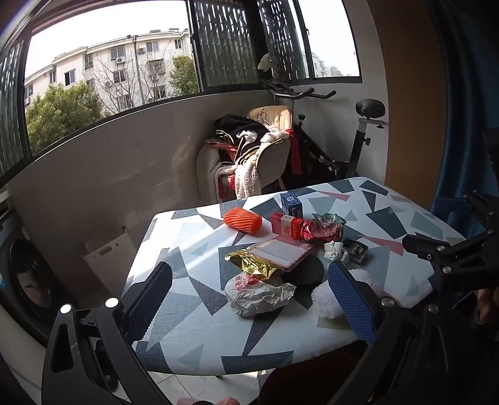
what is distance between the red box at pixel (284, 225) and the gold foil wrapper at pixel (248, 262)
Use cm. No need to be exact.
About 15 cm.

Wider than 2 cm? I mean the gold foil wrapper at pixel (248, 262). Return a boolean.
True

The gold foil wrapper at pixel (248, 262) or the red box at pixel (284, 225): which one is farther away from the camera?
I think the red box.

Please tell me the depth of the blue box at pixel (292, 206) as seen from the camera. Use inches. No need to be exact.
19 in or so.

